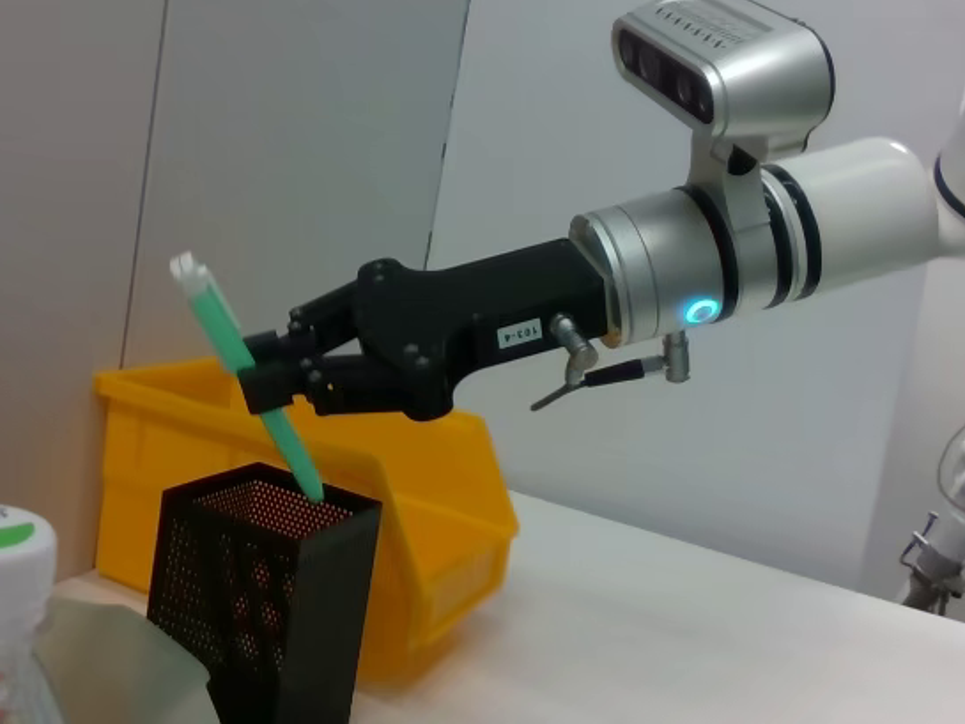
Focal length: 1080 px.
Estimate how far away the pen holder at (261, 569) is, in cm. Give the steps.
True size ≈ 9.5 cm
Edge pixels: (152, 580), (364, 611)
Size in pixels = √((364 - 152)² + (611 - 580)²) = 214 px
Depth = focal length · true size / size in pixels = 1080 · 9.5 / 214 = 47.9 cm
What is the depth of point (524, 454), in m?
0.965
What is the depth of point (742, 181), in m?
0.420
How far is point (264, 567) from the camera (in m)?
0.436
